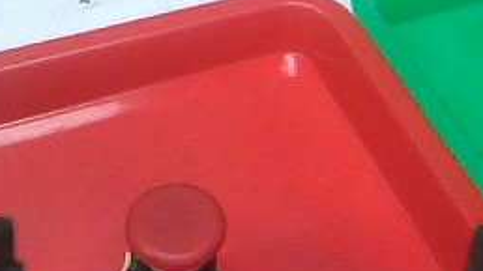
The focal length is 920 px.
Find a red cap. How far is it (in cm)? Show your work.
Position in the image: (173, 221)
Endpoints: (142, 194), (208, 260)
Size in the image = sqrt((208 - 142)^2 + (260 - 194)^2) = 93 px
Real size ≈ 3.7 cm
Distance from the camera = focal length * real size / size in the image = 920 * 3.7 / 93 = 36.6 cm
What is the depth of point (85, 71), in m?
0.474
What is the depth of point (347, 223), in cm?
44.6
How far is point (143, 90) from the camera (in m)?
0.492
